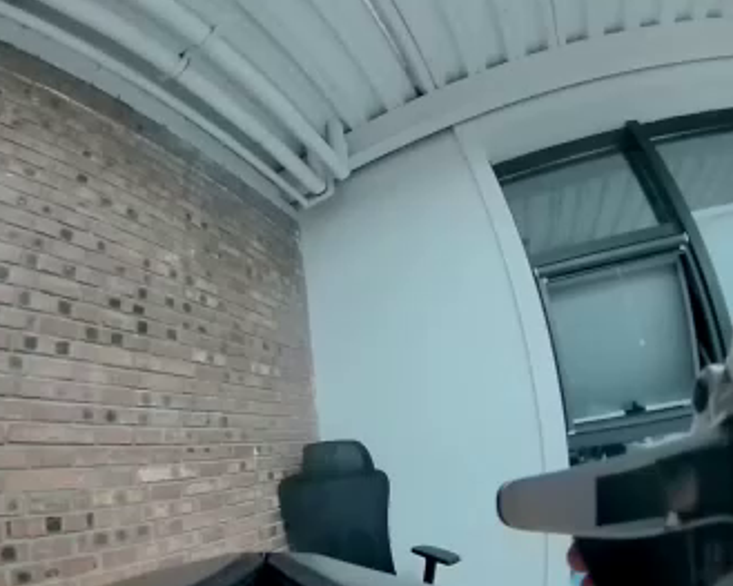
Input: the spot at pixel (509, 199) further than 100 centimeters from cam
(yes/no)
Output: yes
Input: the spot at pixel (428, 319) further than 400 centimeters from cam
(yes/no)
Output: no
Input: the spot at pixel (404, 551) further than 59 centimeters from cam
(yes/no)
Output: yes
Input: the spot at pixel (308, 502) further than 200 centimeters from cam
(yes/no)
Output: no
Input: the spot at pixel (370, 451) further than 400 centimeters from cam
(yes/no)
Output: no
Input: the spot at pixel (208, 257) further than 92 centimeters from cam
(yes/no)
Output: yes
